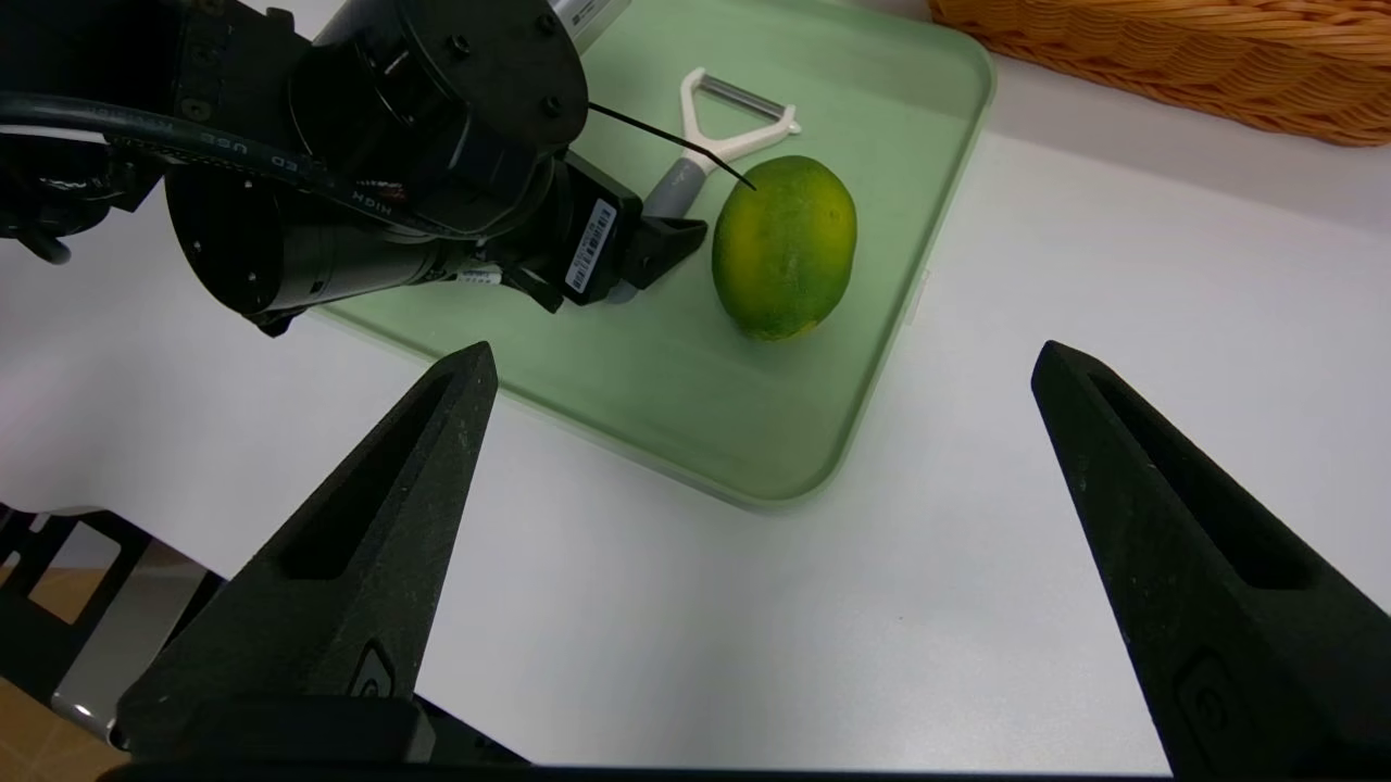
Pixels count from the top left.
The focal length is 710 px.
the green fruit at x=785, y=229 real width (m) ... 0.060
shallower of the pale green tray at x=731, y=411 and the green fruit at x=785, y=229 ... green fruit
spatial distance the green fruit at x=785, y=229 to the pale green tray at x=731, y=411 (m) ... 0.092
